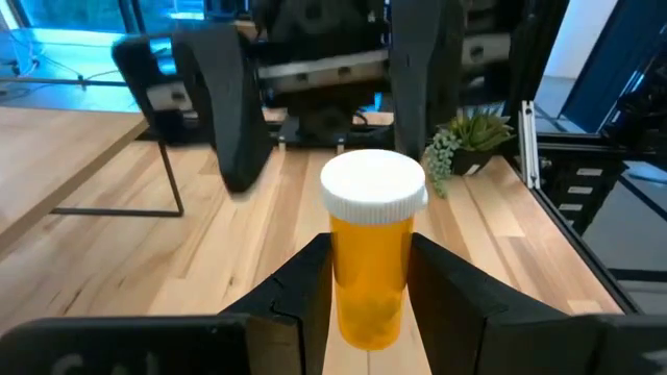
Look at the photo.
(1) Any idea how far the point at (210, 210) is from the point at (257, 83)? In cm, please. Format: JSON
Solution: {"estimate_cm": 36}
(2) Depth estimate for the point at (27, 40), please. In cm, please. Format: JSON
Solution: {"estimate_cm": 359}
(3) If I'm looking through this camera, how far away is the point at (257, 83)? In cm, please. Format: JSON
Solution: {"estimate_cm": 16}
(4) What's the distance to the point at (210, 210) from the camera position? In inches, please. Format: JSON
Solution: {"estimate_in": 19}
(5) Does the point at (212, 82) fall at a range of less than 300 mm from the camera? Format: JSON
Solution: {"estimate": true}
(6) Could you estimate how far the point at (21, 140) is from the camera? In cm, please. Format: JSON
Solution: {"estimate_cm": 32}
